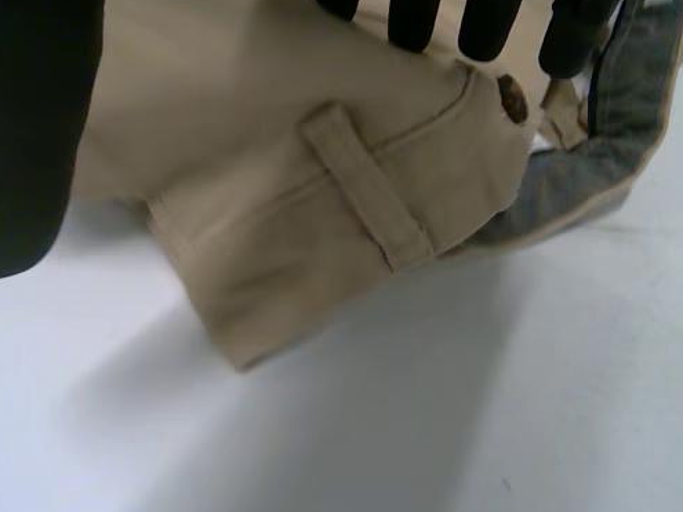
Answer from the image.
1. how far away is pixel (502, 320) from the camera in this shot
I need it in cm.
It's about 20 centimetres away.
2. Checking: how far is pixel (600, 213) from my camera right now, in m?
Around 0.25 metres.
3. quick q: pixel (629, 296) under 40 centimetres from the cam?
Yes
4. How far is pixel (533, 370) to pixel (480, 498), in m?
It's about 0.05 metres.
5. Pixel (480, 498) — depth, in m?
0.16 metres.
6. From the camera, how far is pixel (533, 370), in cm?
Close to 19 centimetres.
